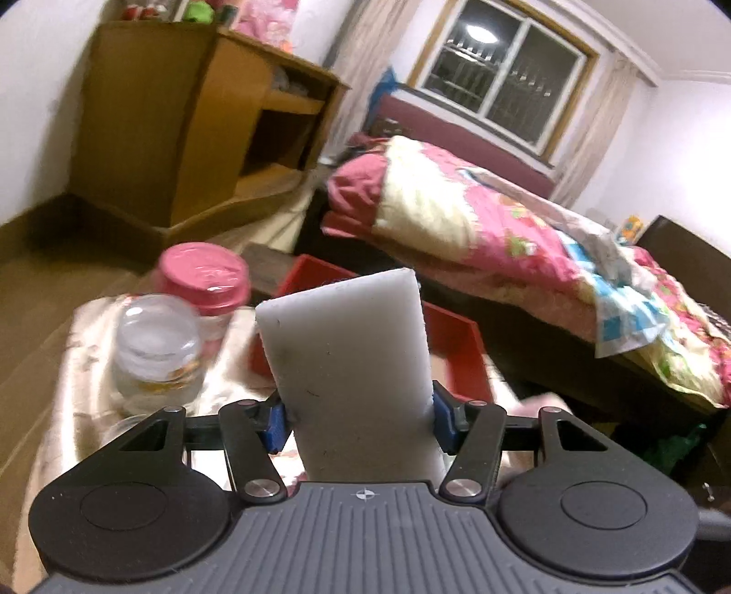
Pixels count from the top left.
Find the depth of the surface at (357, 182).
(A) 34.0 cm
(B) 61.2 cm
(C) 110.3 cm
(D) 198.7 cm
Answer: (B)
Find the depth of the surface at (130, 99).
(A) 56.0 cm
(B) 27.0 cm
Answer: (A)
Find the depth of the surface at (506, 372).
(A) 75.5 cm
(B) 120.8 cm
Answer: (A)
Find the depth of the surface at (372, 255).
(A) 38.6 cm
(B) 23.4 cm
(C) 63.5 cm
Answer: (C)
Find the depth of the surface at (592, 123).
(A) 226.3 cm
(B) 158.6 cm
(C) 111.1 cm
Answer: (A)
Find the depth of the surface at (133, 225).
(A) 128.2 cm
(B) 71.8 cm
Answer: (B)
